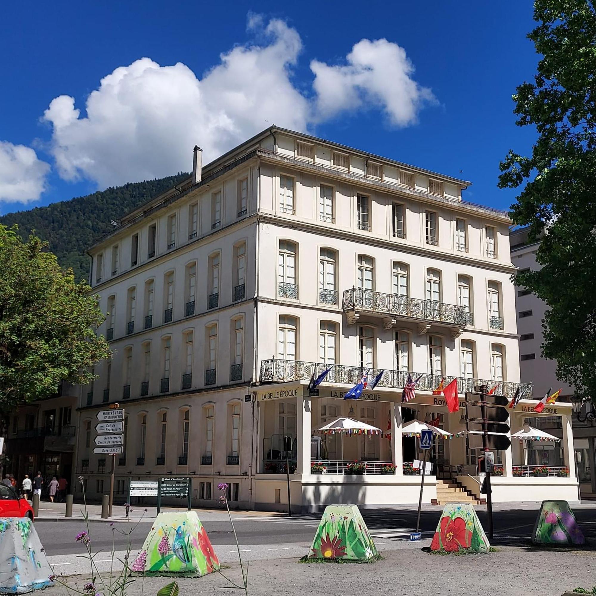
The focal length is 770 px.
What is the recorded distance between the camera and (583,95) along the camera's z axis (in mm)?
18375

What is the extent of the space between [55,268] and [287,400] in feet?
41.4

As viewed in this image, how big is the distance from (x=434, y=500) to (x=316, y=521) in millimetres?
9450

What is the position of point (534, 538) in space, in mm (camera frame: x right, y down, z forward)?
(4247, 4312, 13859)

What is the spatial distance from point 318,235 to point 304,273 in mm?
1937

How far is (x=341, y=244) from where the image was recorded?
34.0 meters

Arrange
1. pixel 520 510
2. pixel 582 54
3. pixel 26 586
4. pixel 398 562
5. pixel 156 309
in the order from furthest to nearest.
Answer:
pixel 156 309, pixel 520 510, pixel 582 54, pixel 398 562, pixel 26 586

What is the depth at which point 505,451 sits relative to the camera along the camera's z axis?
35.0m

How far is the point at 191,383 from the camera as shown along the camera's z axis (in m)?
34.9

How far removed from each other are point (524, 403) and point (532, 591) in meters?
28.0

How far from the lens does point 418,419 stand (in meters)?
35.5

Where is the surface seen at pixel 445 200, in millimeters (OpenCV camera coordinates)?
(7174, -4766, 37562)

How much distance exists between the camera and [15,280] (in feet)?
105

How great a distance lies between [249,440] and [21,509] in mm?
14489

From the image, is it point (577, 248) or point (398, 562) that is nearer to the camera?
point (398, 562)

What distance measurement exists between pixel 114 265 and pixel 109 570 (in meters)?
35.6

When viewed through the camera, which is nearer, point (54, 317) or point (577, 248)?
point (577, 248)

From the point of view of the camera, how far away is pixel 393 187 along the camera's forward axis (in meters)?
35.8

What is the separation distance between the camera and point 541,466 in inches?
1378

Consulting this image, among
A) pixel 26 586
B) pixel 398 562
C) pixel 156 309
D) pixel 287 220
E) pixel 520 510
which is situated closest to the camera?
pixel 26 586

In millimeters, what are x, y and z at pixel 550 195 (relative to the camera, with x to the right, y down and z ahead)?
(6068, -2471, 18516)

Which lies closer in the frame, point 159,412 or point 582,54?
point 582,54

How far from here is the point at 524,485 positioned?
1330 inches
